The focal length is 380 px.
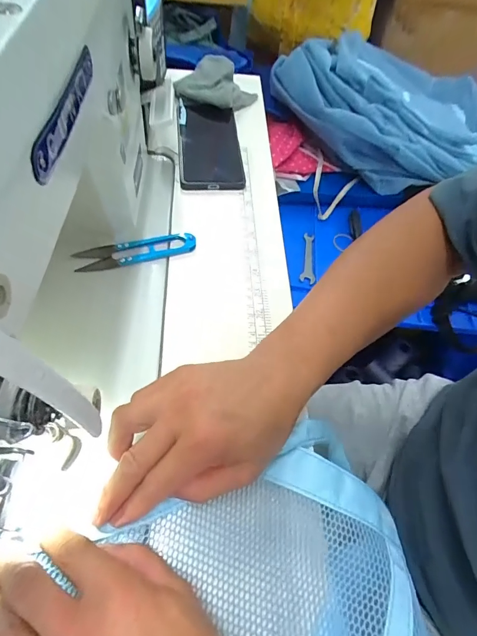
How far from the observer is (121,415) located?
0.251 metres

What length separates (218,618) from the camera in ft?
0.765

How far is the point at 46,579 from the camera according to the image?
207 mm

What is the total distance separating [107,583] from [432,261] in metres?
0.322

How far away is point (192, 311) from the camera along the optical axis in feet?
1.619

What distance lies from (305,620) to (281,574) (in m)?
0.027

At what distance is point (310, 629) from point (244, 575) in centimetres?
4.8

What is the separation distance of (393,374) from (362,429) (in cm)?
35.6

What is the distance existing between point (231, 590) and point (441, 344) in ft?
2.078

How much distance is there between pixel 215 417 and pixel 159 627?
10.5cm

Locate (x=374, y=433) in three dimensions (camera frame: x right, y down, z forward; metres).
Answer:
(0.156, 0.132, 0.439)

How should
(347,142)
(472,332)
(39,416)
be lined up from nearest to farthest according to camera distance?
(39,416)
(472,332)
(347,142)

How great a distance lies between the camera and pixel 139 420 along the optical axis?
9.72 inches

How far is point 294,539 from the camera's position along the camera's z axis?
0.255 m

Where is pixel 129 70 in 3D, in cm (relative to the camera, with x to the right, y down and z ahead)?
(-10.0, -22.7, 35.3)

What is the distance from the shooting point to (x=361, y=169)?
82.0 centimetres

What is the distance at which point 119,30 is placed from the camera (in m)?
0.322

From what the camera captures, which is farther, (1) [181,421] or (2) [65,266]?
(2) [65,266]

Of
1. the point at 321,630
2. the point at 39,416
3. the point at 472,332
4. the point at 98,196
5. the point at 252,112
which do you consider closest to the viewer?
the point at 39,416

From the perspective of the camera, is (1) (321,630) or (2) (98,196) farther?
(2) (98,196)

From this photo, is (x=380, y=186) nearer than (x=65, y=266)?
No

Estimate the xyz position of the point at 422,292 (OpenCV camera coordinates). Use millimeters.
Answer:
(158, -21, 329)

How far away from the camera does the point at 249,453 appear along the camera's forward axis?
240 millimetres
